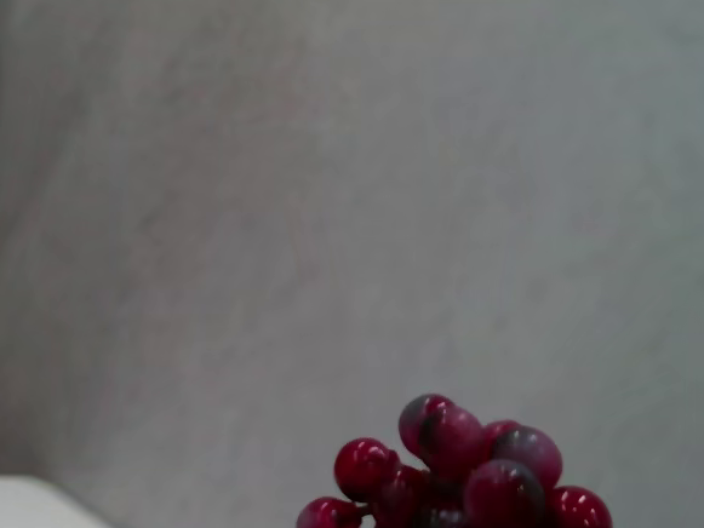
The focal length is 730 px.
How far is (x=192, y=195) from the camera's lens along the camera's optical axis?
82.3cm

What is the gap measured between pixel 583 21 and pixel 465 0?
0.117 metres

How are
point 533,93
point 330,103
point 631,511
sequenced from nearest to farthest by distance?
point 631,511 < point 533,93 < point 330,103

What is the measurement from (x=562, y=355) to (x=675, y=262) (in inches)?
4.33

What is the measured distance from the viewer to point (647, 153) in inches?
22.83

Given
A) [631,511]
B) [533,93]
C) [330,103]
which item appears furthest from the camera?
[330,103]

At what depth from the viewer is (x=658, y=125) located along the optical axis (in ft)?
1.901

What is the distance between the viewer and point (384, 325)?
2.196 ft

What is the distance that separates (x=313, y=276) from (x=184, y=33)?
35.5 cm

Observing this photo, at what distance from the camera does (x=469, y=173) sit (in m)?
0.657

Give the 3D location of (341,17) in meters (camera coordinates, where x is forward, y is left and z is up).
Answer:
(0.762, 0.011, 0.254)

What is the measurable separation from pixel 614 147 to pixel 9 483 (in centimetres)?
68.0

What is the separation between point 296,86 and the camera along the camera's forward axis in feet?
2.549

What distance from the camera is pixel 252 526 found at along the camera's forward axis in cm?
69.2

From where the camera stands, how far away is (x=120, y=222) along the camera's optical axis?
0.871 metres

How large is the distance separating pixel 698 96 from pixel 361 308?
0.332 m

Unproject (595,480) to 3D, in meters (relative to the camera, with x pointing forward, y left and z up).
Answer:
(0.546, -0.182, -0.161)

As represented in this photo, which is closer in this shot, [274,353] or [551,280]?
[551,280]

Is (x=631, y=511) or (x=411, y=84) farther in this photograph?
(x=411, y=84)

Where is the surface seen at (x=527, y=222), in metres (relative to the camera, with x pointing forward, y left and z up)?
(0.619, -0.149, 0.035)

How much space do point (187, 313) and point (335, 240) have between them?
0.192 meters

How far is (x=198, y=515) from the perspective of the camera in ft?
2.386

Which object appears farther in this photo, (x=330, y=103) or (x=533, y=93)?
(x=330, y=103)
